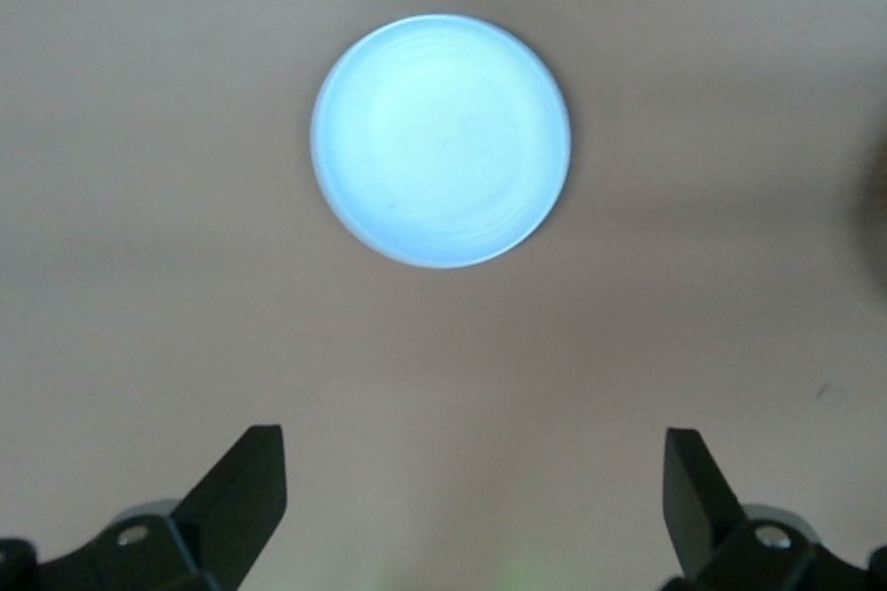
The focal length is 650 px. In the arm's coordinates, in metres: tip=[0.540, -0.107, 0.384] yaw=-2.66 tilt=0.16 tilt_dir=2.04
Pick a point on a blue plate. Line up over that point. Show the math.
Blue plate: pixel (441, 140)
Spot straight below the gripper: (502, 187)
Error right in the picture ≈ -0.049 m
Error up in the picture ≈ 0.039 m
Picture right, in the arm's axes = (cos(yaw), sin(yaw)) = (cos(-2.66), sin(-2.66)) = (-0.886, -0.463)
Picture up, in the arm's axes = (-sin(yaw), cos(yaw)) = (0.463, -0.886)
Move = error right × picture right + error up × picture up = -0.049 × (-0.886, -0.463) + 0.039 × (0.463, -0.886) = (0.061, -0.012) m
Target = tip + move = (0.540, -0.107) + (0.061, -0.012) = (0.601, -0.119) m
Length of the move = √(0.061² + (-0.012)²) = 0.062 m
Lined up already (within 0.02 m)? 0.062 ≥ 0.02, so no
